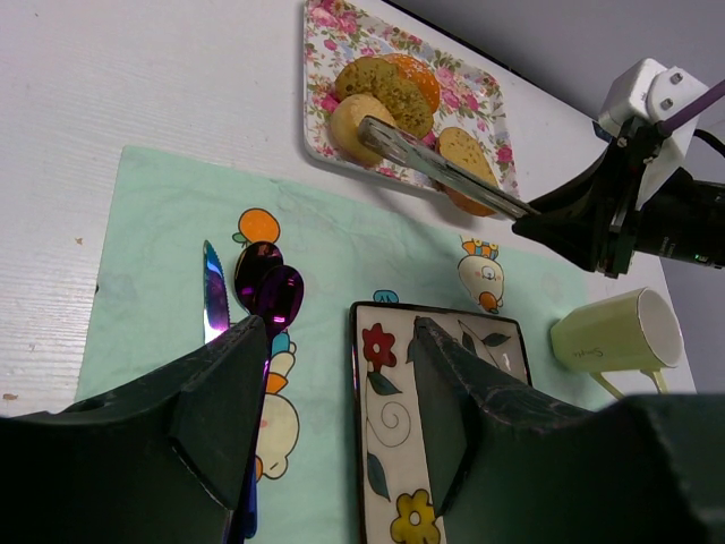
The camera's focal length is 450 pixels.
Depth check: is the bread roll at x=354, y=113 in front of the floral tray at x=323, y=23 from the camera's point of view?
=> yes
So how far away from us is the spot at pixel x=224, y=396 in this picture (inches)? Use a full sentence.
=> From the lens, the spot at pixel x=224, y=396 is about 4.0 in away.
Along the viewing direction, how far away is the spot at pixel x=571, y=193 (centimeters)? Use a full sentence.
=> The spot at pixel x=571, y=193 is at a depth of 35.5 cm.
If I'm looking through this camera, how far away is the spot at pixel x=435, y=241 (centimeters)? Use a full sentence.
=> The spot at pixel x=435, y=241 has a depth from the camera of 47.2 cm.
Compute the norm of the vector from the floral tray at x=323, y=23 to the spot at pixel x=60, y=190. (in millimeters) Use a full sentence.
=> In the real scene, the floral tray at x=323, y=23 and the spot at pixel x=60, y=190 are separated by 328 mm, point to point.
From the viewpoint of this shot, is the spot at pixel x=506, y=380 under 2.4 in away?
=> no
